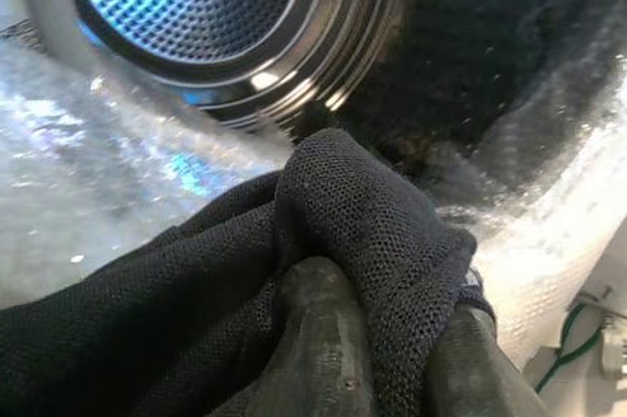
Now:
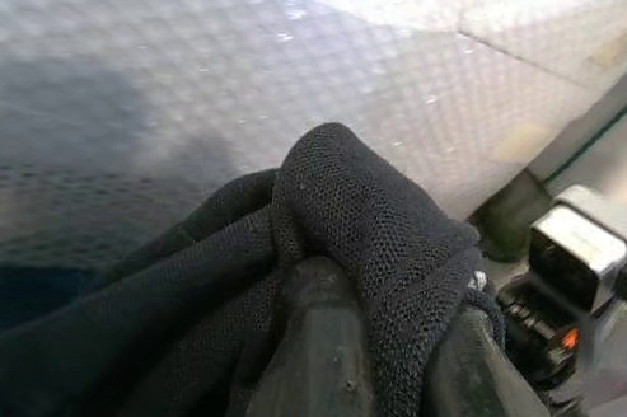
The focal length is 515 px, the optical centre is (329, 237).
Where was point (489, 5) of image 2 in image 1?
hidden
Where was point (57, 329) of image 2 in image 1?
on the gripper
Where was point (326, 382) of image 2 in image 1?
on the gripper
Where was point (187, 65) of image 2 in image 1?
out of view
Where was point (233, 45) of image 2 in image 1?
hidden
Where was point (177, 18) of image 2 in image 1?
hidden
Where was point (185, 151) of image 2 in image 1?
out of view
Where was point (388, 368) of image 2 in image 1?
on the gripper
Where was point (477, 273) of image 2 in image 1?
on the gripper
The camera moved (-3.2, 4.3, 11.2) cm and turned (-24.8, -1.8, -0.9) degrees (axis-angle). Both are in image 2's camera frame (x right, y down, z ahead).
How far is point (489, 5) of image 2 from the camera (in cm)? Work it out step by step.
Same point in image 1: hidden, so can't triangulate
Depth by eye ≈ 23.2 cm
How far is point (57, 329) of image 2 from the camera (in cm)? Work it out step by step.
Same point in image 1: it moves with the camera, so can't triangulate
Depth by eye ≈ 10.6 cm
